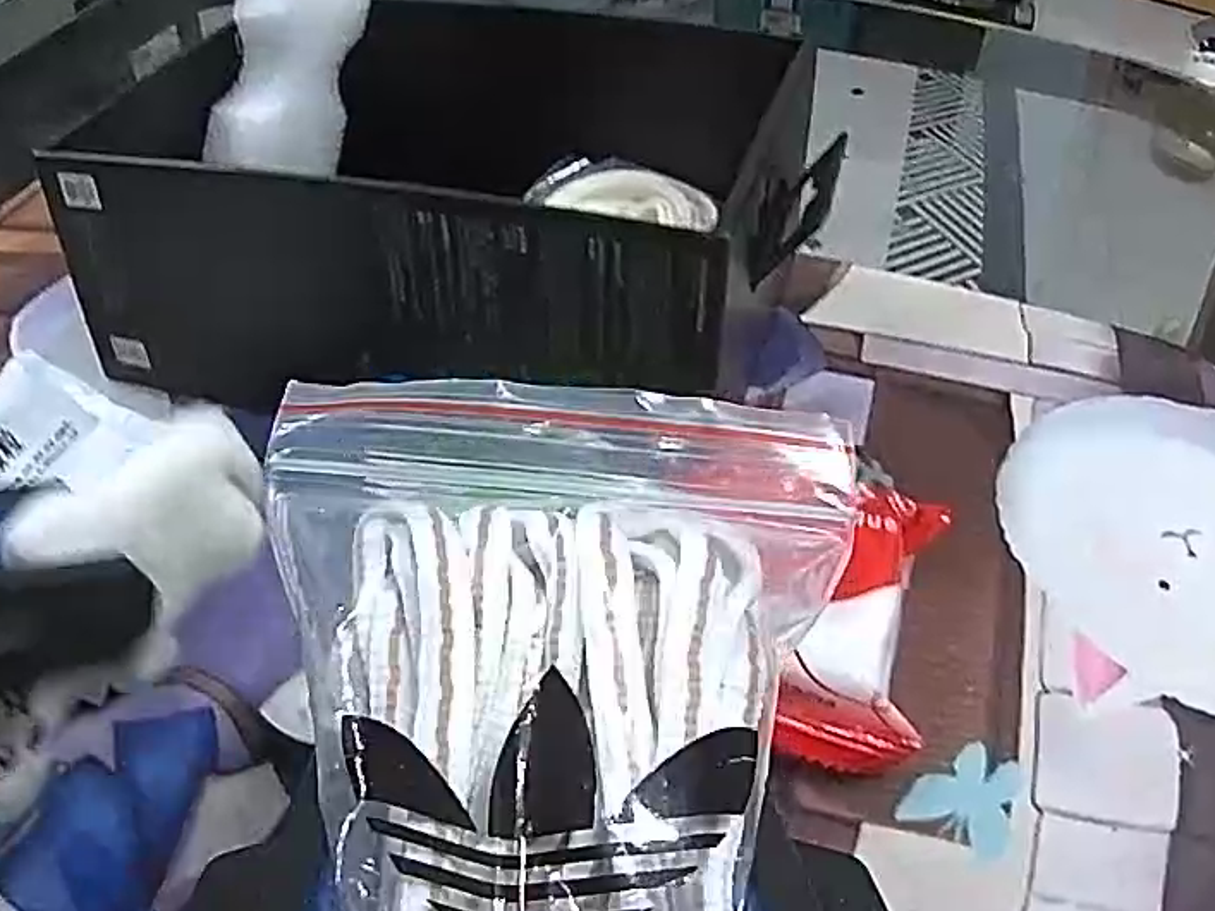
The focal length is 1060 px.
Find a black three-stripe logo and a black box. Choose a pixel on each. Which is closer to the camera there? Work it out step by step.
Black three-stripe logo: at (535, 874), depth: about 9.8 cm
Black box: at (401, 267), depth: about 22.0 cm
Comparison: 9.8 < 22.0
Answer: black three-stripe logo
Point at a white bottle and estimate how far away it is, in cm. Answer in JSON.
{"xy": [296, 19], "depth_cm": 27.9}
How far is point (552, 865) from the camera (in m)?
0.10
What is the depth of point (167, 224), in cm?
23.5
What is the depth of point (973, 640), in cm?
21.2
